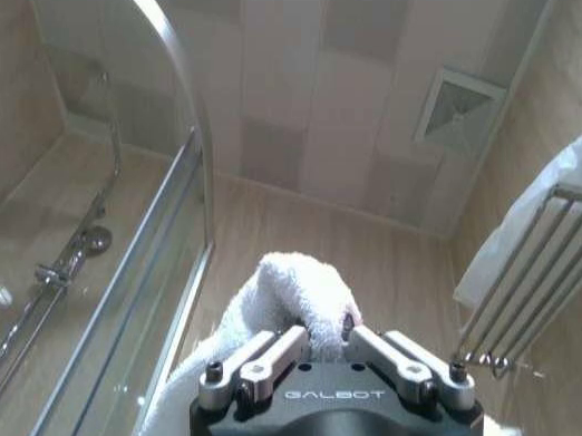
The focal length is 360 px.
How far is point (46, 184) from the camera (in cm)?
155.4
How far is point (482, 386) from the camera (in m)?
1.207
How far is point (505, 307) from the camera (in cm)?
94.9
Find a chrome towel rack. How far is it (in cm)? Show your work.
Location: (554, 253)
Edges: (514, 245), (571, 295)
Span in pixels = √((571 − 514)² + (295 − 245)²) = 76 px
Actual span ≈ 18.7 cm
Distance from the camera = focal length × actual span ÷ span in pixels = 360 × 18.7 ÷ 76 = 88.6 cm
